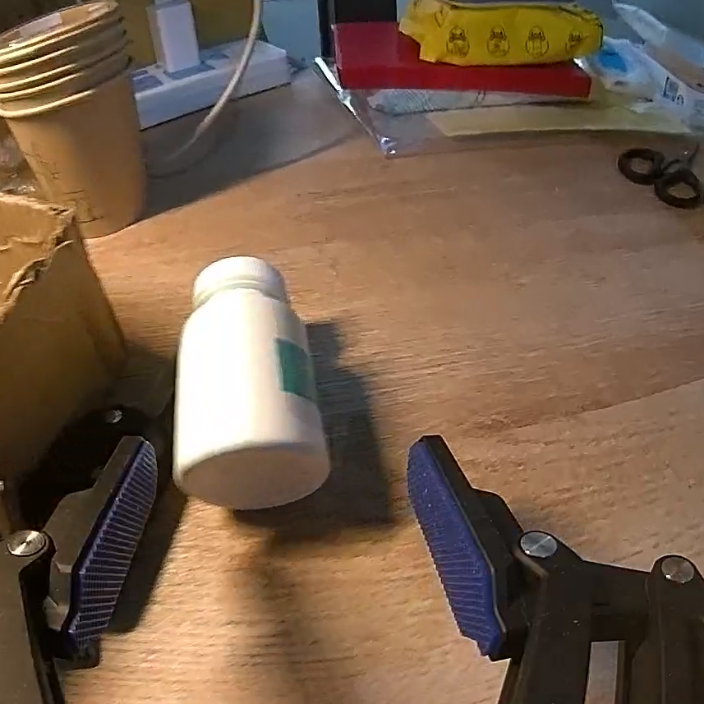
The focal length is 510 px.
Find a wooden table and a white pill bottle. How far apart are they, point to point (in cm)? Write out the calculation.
Wooden table: at (575, 348), depth ≈ 17.3 cm
White pill bottle: at (248, 381), depth ≈ 13.2 cm
Offset in the image plane ≈ 12.3 cm
Depth offset = 17.3 − 13.2 = 4.1 cm
Total distance = √(offset in the image plane² + depth offset²) = √(12.3² + 4.1²) = 13.0 cm
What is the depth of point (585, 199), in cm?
23.5
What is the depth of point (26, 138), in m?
0.21
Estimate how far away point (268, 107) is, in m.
0.34
